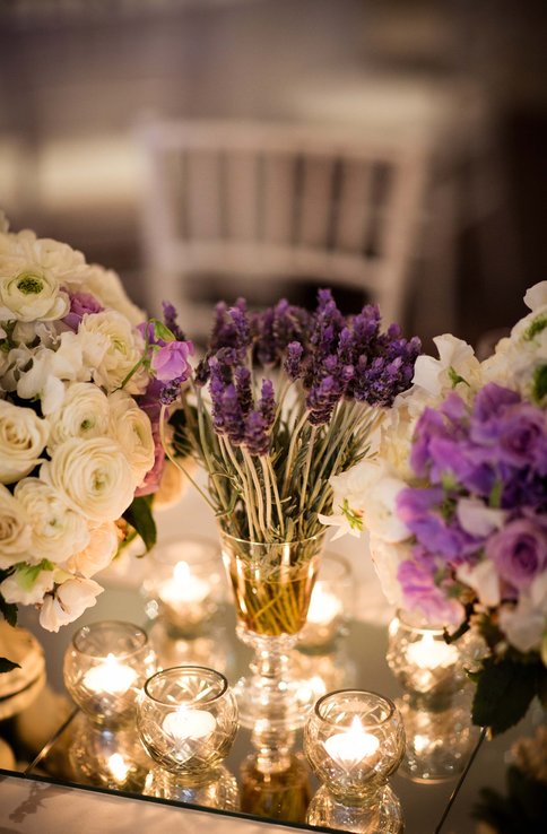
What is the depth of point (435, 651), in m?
1.502
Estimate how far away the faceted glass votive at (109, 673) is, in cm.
144.5
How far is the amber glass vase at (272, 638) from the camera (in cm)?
146.4
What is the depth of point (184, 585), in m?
1.604
